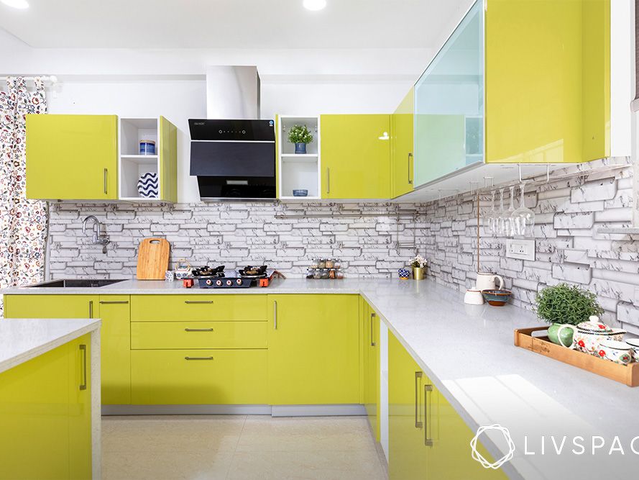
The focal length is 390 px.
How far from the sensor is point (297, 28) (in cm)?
299

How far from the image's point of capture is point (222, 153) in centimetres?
315

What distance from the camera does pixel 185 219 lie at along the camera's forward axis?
3.51 metres

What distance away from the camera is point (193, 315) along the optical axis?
9.46 ft

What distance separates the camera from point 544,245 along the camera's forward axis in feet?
5.92

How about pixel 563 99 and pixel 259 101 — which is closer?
pixel 563 99

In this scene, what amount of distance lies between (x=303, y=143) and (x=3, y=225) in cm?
265

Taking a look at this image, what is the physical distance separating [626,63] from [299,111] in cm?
258

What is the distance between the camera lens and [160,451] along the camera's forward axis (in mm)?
2431

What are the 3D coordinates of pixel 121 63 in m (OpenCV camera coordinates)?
(-1.69, -1.50, 3.35)

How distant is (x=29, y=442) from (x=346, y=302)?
194 centimetres

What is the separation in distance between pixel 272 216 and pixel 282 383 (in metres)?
1.42

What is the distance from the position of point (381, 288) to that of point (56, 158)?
8.97ft

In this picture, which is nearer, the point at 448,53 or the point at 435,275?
the point at 448,53

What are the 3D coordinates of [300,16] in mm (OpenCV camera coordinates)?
(-139, -1596, 2812)

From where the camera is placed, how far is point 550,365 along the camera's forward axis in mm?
1171

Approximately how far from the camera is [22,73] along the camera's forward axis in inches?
132

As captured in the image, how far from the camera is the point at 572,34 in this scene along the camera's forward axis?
1.43 meters

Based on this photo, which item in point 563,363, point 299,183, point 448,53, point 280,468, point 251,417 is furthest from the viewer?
point 299,183

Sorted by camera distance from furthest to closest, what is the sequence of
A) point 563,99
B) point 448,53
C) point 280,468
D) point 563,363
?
1. point 280,468
2. point 448,53
3. point 563,99
4. point 563,363

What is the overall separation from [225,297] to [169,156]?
4.46 feet

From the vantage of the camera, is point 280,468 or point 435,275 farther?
point 435,275

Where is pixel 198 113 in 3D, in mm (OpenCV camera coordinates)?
(-1092, -1137, 3526)
